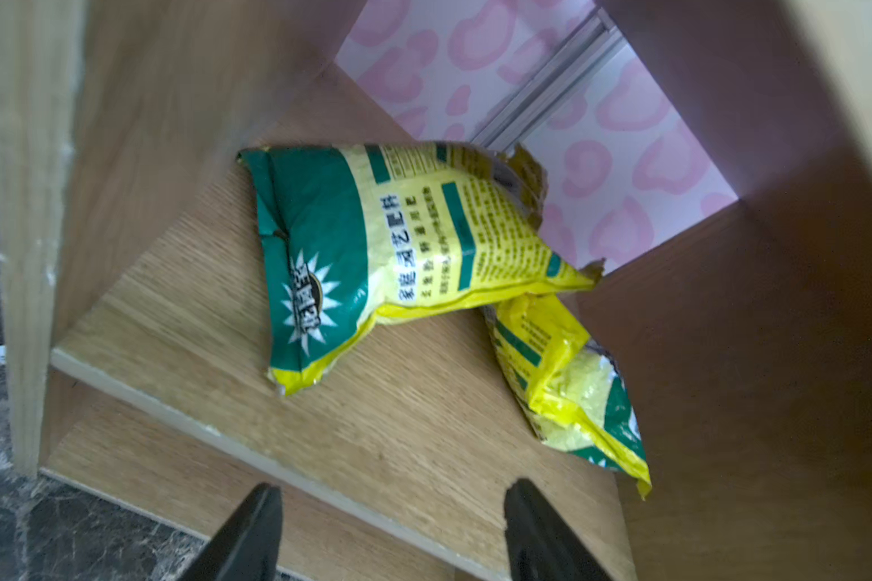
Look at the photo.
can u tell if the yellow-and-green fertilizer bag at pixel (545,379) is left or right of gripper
right
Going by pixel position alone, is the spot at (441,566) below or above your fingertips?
below
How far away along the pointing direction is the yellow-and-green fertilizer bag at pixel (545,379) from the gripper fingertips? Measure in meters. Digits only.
0.079
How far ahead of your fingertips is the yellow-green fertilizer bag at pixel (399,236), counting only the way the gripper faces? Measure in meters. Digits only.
0.076
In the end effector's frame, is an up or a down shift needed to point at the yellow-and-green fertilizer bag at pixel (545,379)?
down
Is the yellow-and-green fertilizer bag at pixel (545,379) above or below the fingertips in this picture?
above
